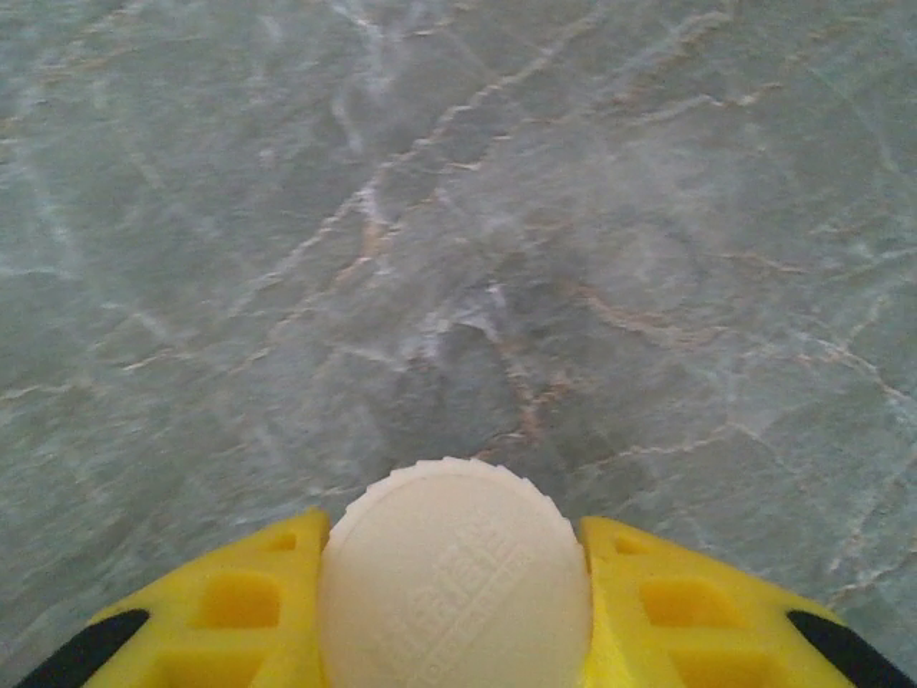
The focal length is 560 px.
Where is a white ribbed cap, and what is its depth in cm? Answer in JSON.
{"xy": [453, 586], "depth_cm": 7.1}
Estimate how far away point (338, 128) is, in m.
0.113
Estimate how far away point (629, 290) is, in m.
0.110
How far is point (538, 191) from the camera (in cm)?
11.1
